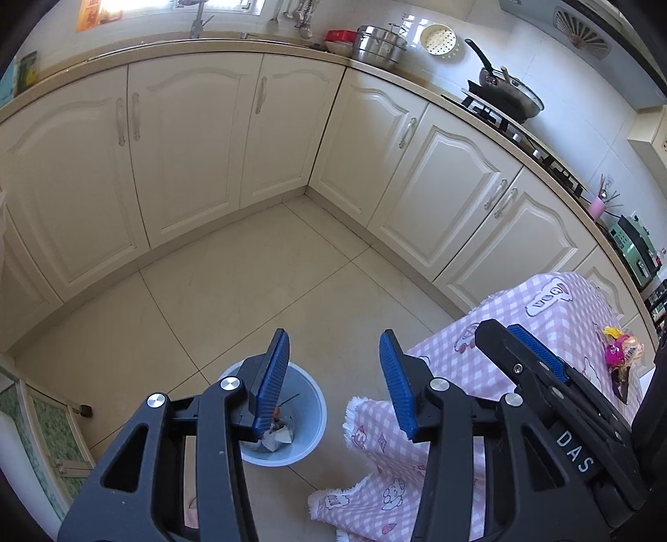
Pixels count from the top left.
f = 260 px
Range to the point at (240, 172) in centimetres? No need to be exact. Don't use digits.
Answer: ninety-two centimetres
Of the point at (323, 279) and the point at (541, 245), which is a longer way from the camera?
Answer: the point at (323, 279)
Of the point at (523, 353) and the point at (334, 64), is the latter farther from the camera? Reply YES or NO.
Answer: YES
